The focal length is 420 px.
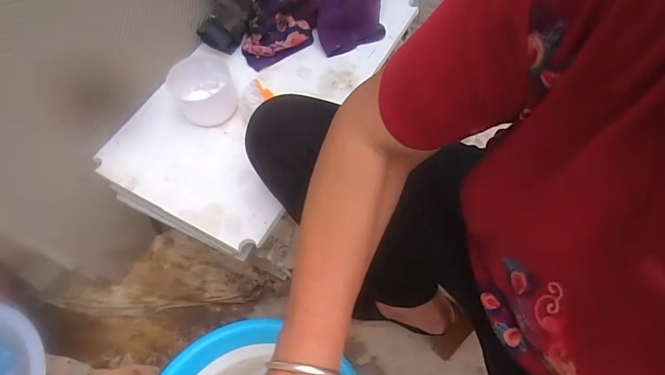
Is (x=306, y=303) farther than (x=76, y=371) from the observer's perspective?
No

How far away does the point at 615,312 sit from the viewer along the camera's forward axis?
0.842 ft

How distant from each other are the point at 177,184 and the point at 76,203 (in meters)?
0.171

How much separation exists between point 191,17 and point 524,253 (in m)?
0.740

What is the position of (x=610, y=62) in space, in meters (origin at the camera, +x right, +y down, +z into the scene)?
(0.135, -0.060, 0.204)

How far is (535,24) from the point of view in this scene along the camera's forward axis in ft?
0.706

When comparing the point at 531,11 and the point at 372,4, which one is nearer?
the point at 531,11

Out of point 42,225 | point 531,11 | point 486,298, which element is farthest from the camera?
point 42,225

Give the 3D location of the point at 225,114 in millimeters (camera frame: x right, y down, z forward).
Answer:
(-187, -128, 734)

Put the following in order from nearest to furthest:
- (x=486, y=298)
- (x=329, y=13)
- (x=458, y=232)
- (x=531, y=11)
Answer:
(x=531, y=11)
(x=486, y=298)
(x=458, y=232)
(x=329, y=13)

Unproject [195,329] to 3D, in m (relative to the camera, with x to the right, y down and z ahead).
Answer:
(-0.261, 0.271, 0.803)

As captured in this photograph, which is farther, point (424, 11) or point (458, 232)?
point (424, 11)

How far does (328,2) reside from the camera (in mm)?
746

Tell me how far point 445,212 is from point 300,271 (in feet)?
0.892

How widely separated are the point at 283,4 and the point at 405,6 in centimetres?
24.3

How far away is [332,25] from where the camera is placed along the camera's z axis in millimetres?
777

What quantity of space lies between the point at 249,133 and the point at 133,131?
0.940 ft

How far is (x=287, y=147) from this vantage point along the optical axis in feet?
1.944

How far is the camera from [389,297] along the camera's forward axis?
26.50 inches

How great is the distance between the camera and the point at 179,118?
0.739 meters

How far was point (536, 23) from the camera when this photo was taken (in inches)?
8.45

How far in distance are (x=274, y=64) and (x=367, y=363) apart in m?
0.575

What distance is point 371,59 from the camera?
2.601 ft
